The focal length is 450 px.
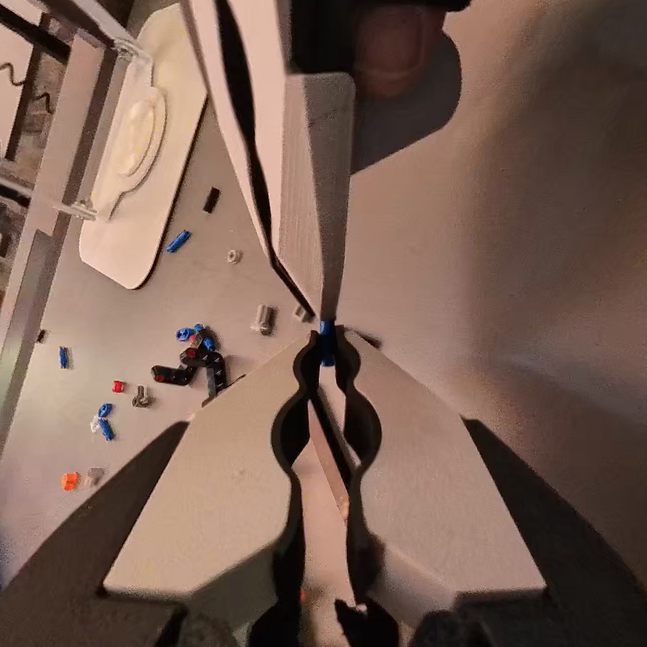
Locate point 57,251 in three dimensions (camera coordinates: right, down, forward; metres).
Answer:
(-0.294, -0.073, 0.510)

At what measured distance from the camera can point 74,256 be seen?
0.469 metres

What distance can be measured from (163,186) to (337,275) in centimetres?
27.3

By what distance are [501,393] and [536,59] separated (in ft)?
0.401

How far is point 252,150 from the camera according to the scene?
13.0cm

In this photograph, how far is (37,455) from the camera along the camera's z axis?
43.3cm

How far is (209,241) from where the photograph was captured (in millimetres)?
303

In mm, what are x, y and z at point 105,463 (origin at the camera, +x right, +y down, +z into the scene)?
(-169, 111, 334)

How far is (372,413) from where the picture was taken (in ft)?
0.312

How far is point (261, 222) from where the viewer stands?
13.5 centimetres

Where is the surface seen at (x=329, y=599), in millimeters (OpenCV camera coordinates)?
(2, 118, 176)

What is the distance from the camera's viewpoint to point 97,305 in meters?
0.405

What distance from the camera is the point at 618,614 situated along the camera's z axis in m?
0.055

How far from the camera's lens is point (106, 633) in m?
0.053
